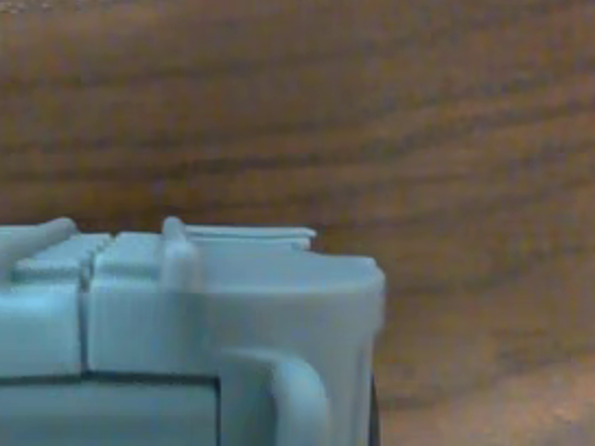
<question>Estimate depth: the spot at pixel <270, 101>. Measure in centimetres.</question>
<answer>Estimated at 11.3 cm.</answer>
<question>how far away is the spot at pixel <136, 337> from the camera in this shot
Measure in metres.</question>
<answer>0.053 m or so.</answer>
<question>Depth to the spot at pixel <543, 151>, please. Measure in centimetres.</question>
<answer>About 12.2 cm.</answer>
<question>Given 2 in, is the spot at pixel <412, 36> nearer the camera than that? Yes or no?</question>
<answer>No.</answer>
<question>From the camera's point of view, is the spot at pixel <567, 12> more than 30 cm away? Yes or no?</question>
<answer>No.</answer>
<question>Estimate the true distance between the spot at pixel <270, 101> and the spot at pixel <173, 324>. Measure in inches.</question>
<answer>Approximately 2.6 in.</answer>
